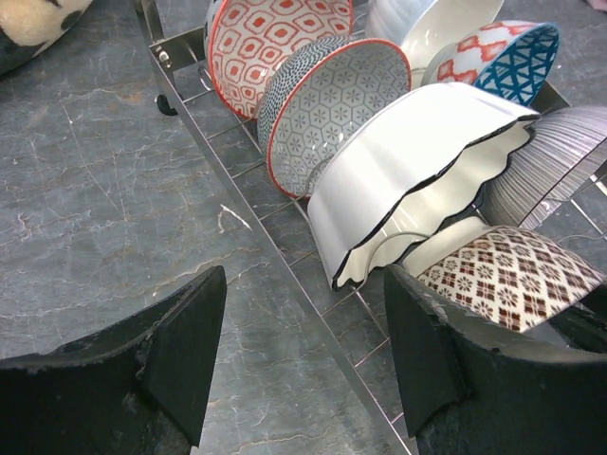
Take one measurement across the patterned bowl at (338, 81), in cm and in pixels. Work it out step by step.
Physical size ≈ 9.5 cm
Edges: (268, 159), (382, 38)
Size in the image = sqrt((382 - 268)^2 + (159 - 38)^2) = 166 px
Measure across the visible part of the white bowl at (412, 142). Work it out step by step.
Physical size ≈ 11.0 cm
Edges: (316, 243), (498, 99)
Size in the image = sqrt((498 - 316)^2 + (243 - 99)^2) = 232 px
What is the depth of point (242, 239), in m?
0.30
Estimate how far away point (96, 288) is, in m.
0.27
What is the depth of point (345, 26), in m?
0.28
